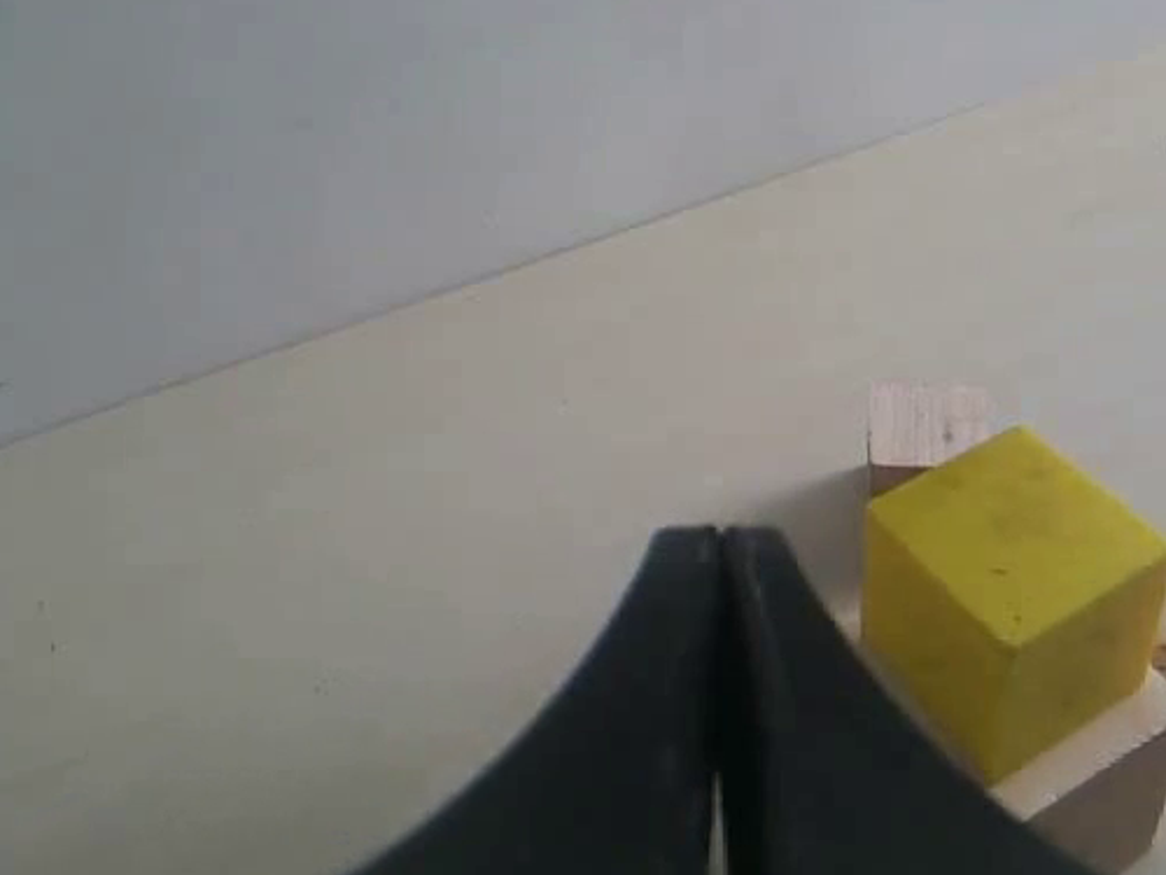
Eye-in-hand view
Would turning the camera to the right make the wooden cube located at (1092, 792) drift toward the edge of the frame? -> No.
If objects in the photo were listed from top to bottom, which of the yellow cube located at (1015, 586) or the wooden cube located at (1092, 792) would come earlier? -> The yellow cube.
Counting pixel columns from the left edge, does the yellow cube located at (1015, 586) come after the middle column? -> Yes.
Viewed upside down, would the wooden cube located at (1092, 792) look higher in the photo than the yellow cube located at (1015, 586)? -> Yes.
